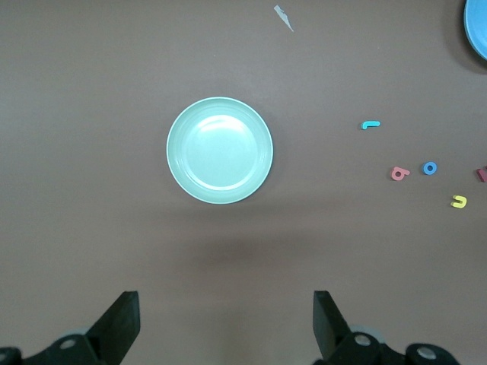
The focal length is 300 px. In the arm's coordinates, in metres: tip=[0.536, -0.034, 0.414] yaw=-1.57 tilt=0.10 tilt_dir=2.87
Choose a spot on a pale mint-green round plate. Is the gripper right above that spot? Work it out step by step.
Pale mint-green round plate: pixel (221, 151)
Going straight down, the gripper lands at: (246, 178)
Error right in the picture: about -0.048 m
Error up in the picture: about 0.052 m
Picture right, in the arm's axes = (cos(yaw), sin(yaw)) = (cos(-1.57), sin(-1.57)) = (0.001, -1.000)
Picture up, in the arm's axes = (-sin(yaw), cos(yaw)) = (1.000, 0.001)
Move = error right * picture right + error up * picture up = -0.048 * (0.001, -1.000) + 0.052 * (1.000, 0.001) = (0.052, 0.048) m
New position = tip + move = (0.536, -0.034) + (0.052, 0.048) = (0.588, 0.014) m
Distance to move = sqrt(0.052^2 + 0.048^2) = 0.071 m
Lined up (within 0.02 m)? 0.071 >= 0.02, so no
